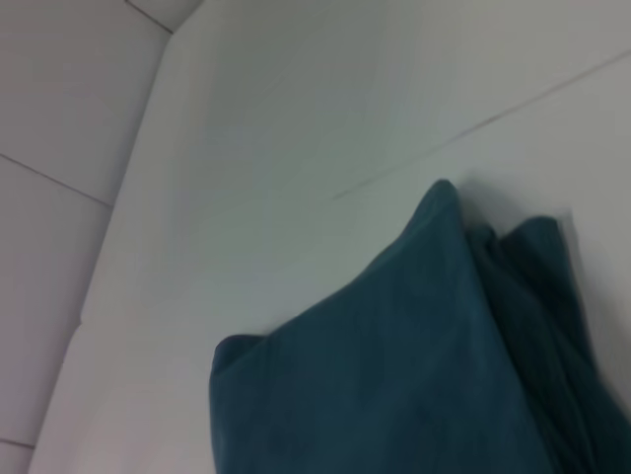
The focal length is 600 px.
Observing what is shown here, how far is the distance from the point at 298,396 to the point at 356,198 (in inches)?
6.85

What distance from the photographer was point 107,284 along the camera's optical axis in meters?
0.861

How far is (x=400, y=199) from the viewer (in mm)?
433

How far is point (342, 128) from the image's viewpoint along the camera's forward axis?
539 mm

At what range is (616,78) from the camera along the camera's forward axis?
0.337 metres

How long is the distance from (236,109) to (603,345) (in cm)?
57.7

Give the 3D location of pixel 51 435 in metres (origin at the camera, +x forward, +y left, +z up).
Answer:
(0.796, 0.355, -0.259)

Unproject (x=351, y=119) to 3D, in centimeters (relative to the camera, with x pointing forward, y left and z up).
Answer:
(53.4, -2.7, 10.7)

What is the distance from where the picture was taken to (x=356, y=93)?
545 millimetres

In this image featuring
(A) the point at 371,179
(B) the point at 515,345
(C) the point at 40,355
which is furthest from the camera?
(C) the point at 40,355

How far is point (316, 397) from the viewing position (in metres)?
0.353

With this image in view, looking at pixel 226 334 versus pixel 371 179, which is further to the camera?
pixel 226 334

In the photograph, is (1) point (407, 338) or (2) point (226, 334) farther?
(2) point (226, 334)

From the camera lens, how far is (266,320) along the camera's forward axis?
0.500 metres

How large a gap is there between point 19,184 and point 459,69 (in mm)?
740

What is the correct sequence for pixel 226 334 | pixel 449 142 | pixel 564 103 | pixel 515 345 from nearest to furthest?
pixel 515 345
pixel 564 103
pixel 449 142
pixel 226 334

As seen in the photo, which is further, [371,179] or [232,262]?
[232,262]

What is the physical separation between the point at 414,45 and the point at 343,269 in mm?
203

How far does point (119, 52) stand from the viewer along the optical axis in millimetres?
1103

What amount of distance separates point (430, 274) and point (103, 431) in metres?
0.501

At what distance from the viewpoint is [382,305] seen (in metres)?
0.343

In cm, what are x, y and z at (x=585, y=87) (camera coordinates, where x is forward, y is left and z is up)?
(35.0, -15.3, 8.8)

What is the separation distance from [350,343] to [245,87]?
1.640 feet
